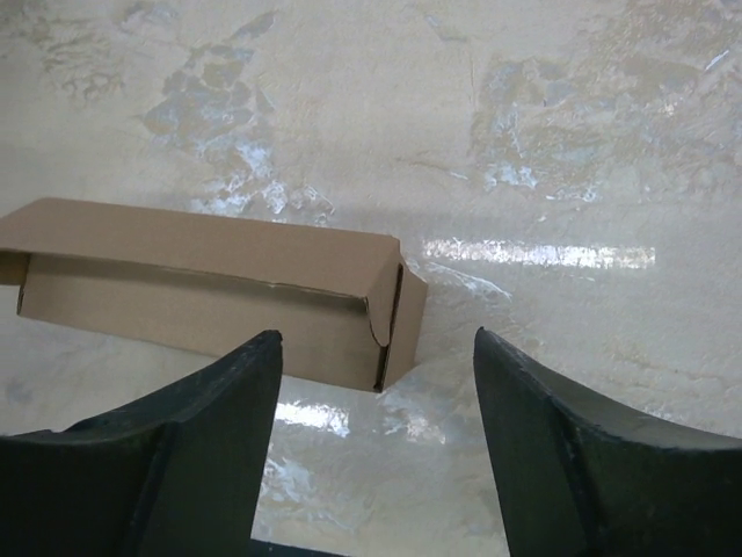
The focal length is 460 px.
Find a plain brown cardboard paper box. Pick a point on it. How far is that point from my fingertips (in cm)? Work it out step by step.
Where the fingertips would meet: at (375, 340), depth ≈ 14.9 cm
Plain brown cardboard paper box: at (176, 302), depth ≈ 19.4 cm
Forward = object depth − fingertip depth = 19.4 − 14.9 = 4.5 cm
Right of the fingertips ≈ -8.6 cm
Down from the fingertips ≈ -1.1 cm
Distance = √(forward² + right² + down²) = √(4.5² + (-8.6)² + (-1.1)²) = 9.8 cm
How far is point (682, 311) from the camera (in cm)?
23.8
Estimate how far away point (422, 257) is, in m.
0.268
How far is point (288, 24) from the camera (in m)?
0.298
